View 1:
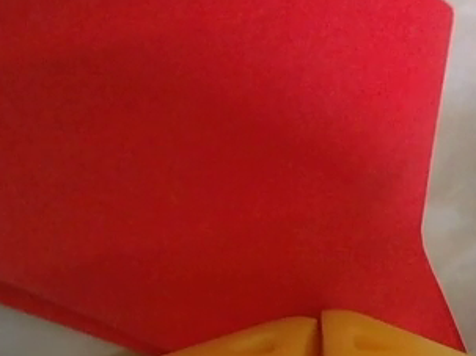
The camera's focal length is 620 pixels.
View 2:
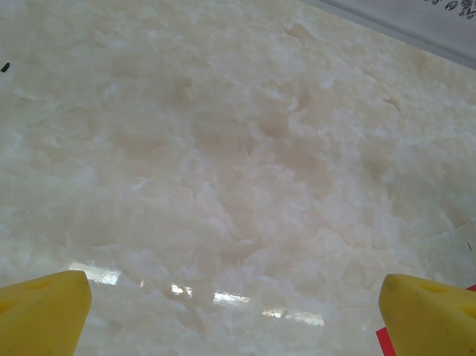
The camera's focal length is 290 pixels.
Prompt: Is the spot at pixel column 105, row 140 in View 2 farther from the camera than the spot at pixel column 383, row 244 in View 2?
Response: no

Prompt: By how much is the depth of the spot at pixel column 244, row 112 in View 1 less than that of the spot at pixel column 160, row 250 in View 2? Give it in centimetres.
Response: 19.4 cm

